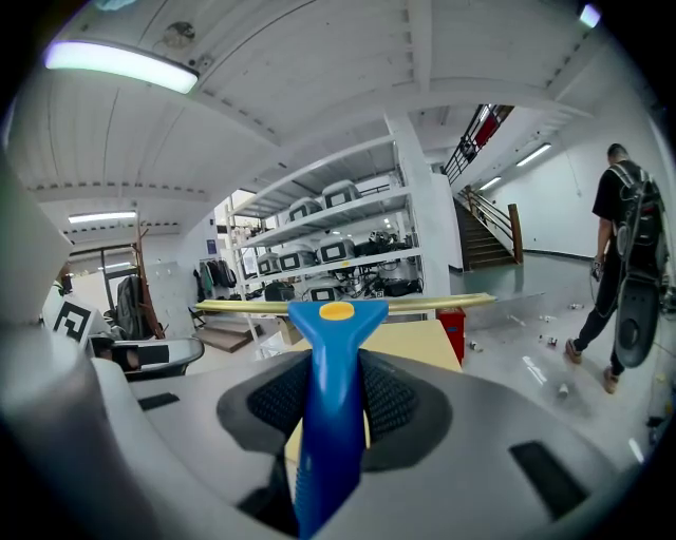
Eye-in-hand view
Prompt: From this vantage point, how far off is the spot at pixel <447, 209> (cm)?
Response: 279.6

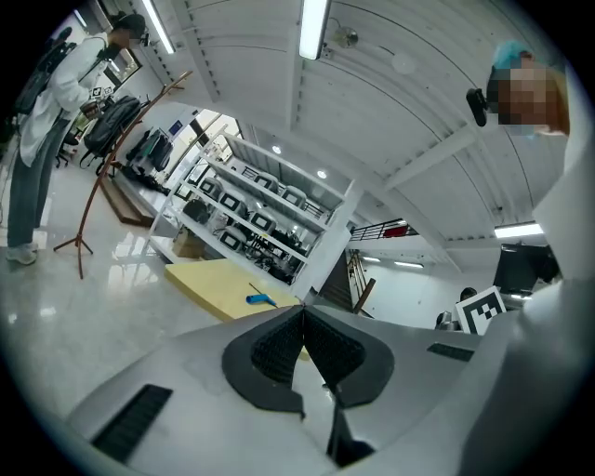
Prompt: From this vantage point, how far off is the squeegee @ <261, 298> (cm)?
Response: 59.0

